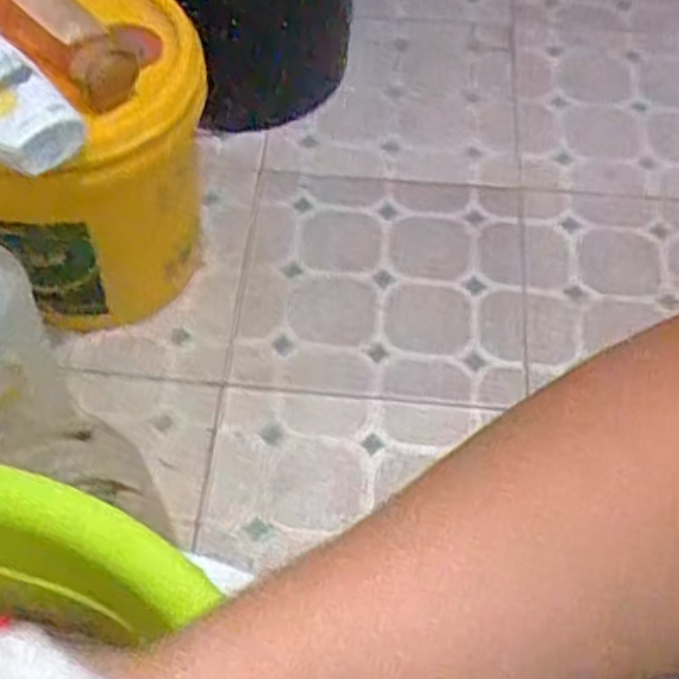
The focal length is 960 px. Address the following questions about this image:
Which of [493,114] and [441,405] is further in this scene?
[493,114]

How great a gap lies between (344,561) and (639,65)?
1079 millimetres

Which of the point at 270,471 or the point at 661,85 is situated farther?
the point at 661,85

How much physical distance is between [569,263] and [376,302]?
0.710ft

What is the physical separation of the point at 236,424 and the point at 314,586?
64.4cm

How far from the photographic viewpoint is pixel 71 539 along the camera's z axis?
0.37 metres

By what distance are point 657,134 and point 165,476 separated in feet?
2.33

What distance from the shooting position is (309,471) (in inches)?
35.27

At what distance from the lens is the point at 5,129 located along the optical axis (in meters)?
0.70

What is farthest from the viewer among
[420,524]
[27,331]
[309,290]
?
[309,290]

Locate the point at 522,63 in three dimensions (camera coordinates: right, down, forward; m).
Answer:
(0.225, -0.340, 1.187)

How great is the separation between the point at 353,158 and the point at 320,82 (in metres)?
0.13

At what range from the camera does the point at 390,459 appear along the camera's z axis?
2.950 feet

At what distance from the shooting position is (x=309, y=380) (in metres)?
0.95

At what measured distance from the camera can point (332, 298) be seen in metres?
1.00

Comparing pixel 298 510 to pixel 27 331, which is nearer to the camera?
pixel 27 331

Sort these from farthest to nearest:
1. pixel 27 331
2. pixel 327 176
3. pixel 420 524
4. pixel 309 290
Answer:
pixel 327 176 > pixel 309 290 > pixel 27 331 > pixel 420 524

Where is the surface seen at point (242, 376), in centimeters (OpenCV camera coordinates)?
(-9.5, 3.7, 94.3)

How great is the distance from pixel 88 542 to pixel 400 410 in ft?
1.91

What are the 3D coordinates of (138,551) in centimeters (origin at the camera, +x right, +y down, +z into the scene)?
(-7.7, 8.1, 36.6)

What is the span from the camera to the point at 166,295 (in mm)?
968

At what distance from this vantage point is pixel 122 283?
3.047ft

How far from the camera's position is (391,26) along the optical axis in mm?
1241
